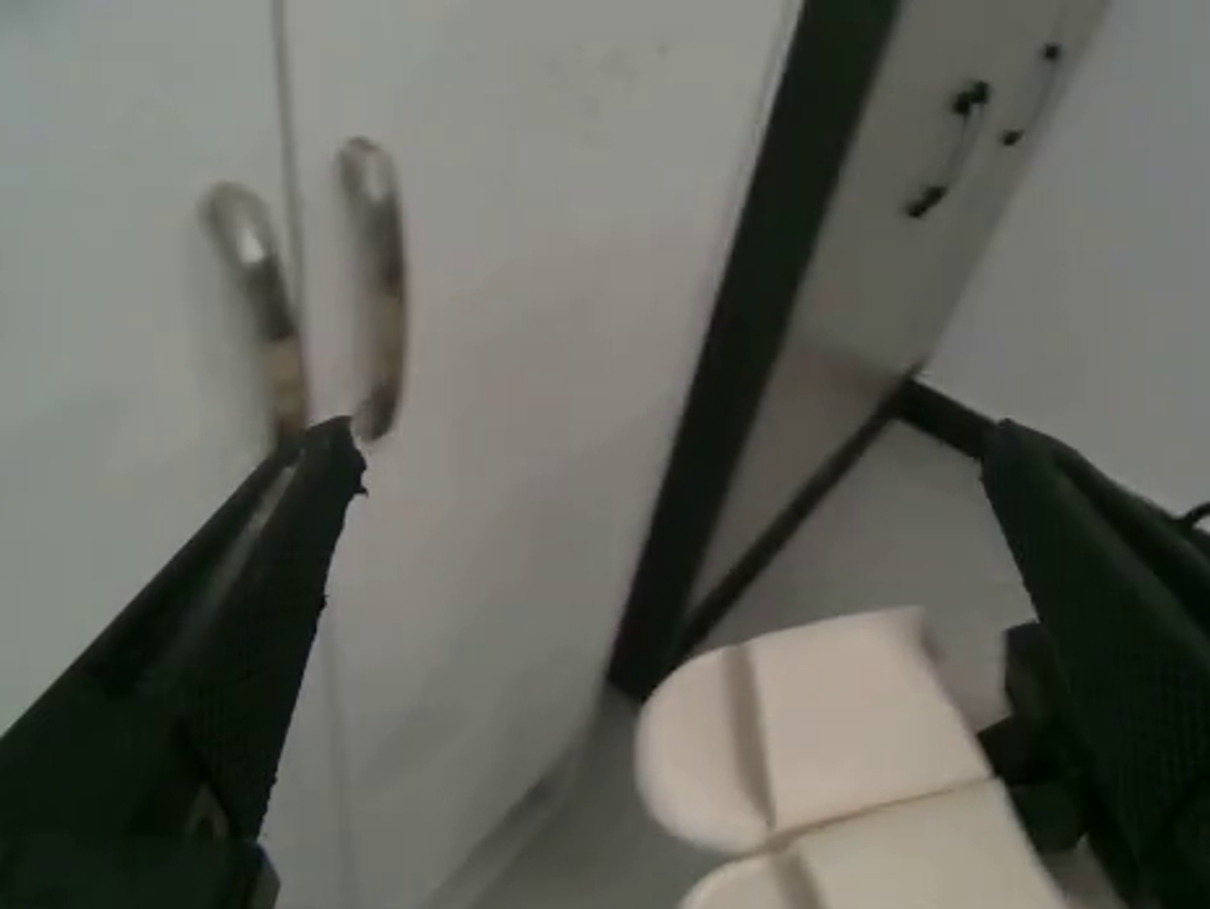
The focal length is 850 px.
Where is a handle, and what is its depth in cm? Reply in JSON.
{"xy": [364, 159], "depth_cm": 19.2}
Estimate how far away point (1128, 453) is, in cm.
101.0
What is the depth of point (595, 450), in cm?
37.0
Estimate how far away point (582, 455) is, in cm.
36.2
